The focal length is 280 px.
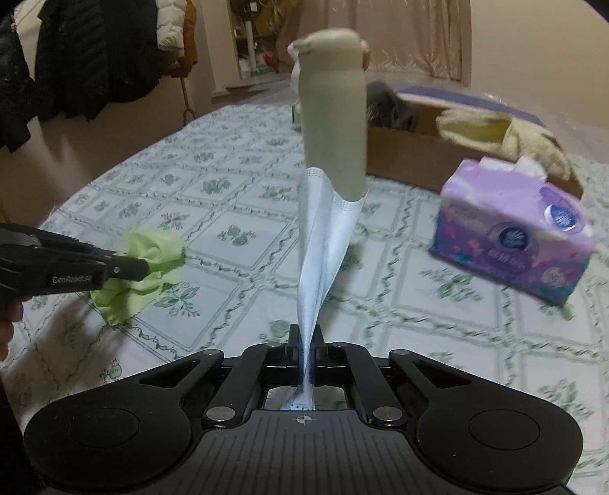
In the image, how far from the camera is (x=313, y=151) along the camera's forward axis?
26.9 centimetres

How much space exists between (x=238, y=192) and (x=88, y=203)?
310mm

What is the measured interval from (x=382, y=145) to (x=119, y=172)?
0.505m

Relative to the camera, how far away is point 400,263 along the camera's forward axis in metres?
0.220

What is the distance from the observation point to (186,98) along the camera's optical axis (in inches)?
54.14

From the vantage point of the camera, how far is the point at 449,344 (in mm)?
161

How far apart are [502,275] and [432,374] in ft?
0.528

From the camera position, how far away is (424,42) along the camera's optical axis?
1375 millimetres

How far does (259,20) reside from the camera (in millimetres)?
1475

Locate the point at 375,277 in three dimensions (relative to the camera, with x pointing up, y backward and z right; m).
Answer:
(-0.010, -0.213, 0.054)

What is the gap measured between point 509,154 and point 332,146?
18.1 cm

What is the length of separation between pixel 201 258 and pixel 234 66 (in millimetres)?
1906

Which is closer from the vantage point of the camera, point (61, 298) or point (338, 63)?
point (338, 63)

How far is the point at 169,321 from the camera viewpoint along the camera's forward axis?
0.199 metres

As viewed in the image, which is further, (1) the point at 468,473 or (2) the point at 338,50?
(2) the point at 338,50

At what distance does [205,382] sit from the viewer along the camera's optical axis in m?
0.073

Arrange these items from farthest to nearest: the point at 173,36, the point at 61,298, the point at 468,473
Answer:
the point at 173,36
the point at 61,298
the point at 468,473

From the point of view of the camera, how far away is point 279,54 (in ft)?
6.011

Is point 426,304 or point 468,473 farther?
point 426,304

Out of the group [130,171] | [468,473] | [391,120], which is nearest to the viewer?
[468,473]

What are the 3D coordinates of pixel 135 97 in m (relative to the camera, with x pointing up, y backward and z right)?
(0.673, -0.858, -0.683)

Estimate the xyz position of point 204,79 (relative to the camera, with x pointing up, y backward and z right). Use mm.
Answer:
(1164, -1445, -627)

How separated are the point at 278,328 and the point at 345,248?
7.2 cm
